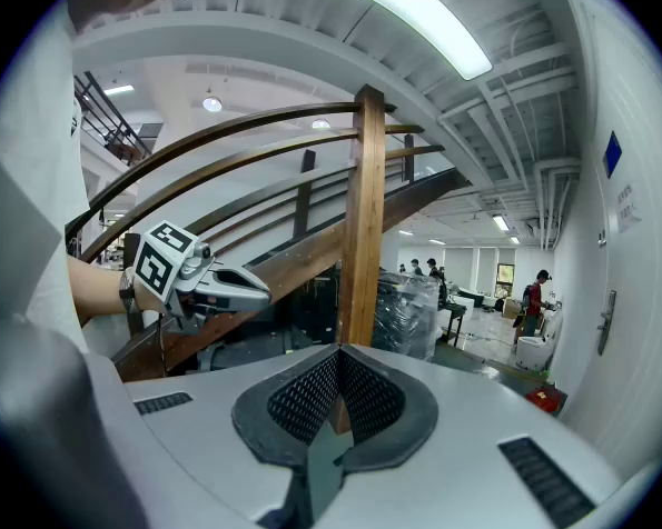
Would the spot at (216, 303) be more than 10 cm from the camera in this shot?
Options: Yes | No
Yes
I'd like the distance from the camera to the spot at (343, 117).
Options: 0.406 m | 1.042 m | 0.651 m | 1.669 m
1.669 m
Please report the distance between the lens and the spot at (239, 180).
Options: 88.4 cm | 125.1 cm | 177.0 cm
177.0 cm
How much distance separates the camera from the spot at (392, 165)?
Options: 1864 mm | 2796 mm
2796 mm
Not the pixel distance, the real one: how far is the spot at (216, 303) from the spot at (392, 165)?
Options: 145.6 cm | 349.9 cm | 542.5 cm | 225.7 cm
349.9 cm
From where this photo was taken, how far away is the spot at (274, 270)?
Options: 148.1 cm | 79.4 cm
79.4 cm
